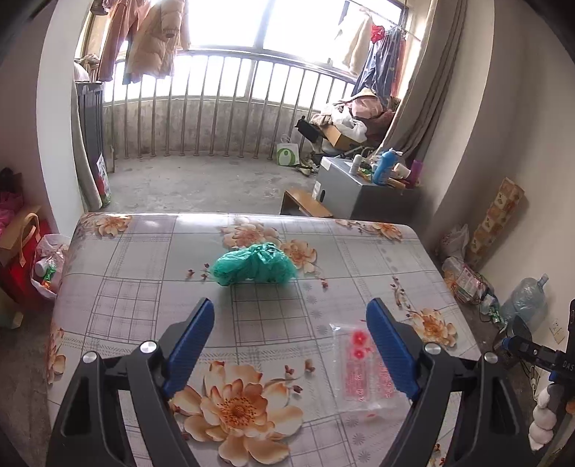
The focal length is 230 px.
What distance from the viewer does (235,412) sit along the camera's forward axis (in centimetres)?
17.2

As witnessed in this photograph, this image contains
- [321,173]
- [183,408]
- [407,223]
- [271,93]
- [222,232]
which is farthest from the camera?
[271,93]

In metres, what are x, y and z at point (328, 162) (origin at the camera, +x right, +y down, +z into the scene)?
(0.223, -0.392, 1.196)

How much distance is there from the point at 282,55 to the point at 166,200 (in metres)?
1.709

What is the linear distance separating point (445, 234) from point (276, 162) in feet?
5.442

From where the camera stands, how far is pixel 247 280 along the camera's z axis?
0.320 m

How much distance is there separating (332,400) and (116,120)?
2496 millimetres

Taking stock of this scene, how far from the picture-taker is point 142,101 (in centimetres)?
151.5

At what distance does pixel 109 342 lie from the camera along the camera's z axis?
0.187 meters

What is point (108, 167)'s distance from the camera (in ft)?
4.666

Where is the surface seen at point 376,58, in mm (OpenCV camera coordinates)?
(795, -1590, 1472)

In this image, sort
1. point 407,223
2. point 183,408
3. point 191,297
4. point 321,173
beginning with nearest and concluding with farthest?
point 183,408 → point 191,297 → point 321,173 → point 407,223

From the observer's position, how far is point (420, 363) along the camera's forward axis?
62 millimetres

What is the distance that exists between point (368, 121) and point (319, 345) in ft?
5.261

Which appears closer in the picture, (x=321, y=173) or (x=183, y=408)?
(x=183, y=408)

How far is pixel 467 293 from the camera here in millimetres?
1060

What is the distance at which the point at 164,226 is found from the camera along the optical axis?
37.0 centimetres

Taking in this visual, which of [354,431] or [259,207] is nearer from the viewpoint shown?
[354,431]

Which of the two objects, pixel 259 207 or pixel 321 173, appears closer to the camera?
pixel 321 173

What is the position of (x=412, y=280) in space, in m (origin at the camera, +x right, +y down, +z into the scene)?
(0.246, 0.091, 0.394)

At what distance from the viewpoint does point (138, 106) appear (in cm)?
152.5

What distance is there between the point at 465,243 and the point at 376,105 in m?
1.193

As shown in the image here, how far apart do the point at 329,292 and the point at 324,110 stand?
1.642 meters
